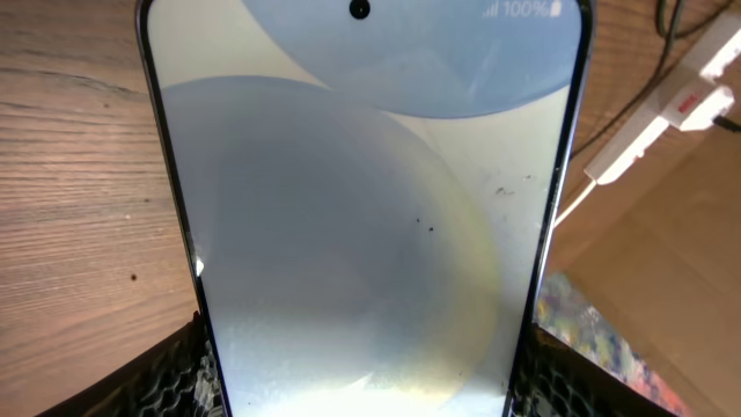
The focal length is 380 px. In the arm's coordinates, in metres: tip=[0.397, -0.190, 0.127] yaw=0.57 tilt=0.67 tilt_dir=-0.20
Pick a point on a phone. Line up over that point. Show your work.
Phone: pixel (366, 117)
Going straight down, the gripper lands at: (367, 342)
Gap right in the image ≈ 0.011 m
Gap up in the image ≈ 0.054 m
Image right, in the arm's axes = (cos(yaw), sin(yaw)) = (cos(0.57), sin(0.57)) = (0.842, 0.540)
Image up, in the arm's axes = (-sin(yaw), cos(yaw)) = (-0.540, 0.842)
Move = gap right · image right + gap up · image up = 0.011 · (0.842, 0.540) + 0.054 · (-0.540, 0.842) = (-0.020, 0.051) m
New position = tip + move = (0.397, -0.190) + (-0.020, 0.051) = (0.377, -0.139) m
Length of the move = √((-0.020)² + 0.051²) = 0.055 m
Lined up to begin with (within 0.02 m)? 0.055 ≥ 0.02, so no
